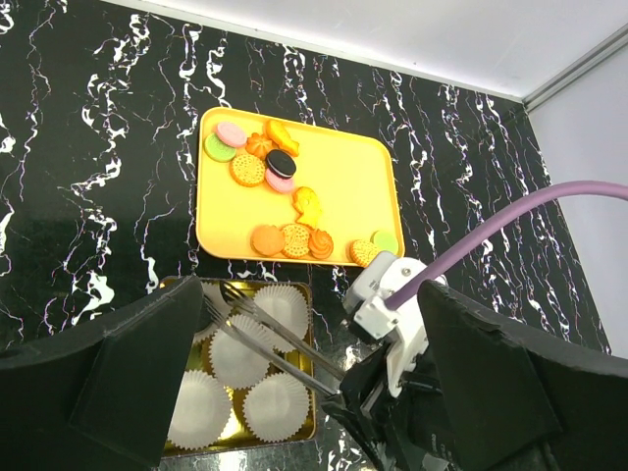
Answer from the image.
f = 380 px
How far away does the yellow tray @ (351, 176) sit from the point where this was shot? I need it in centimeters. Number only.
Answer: 60.3
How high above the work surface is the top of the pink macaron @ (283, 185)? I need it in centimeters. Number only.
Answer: 2.1
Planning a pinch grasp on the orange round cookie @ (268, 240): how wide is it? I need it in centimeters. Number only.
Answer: 4.2
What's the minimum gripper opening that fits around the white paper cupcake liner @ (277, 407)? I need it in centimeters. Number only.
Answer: 7.0
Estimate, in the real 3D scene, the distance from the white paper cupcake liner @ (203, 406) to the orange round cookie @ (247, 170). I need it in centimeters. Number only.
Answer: 29.5
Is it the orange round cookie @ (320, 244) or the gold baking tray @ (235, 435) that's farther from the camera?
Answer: orange round cookie
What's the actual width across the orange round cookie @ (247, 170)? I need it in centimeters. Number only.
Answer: 4.6
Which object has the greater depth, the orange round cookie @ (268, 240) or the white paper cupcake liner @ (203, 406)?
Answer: orange round cookie
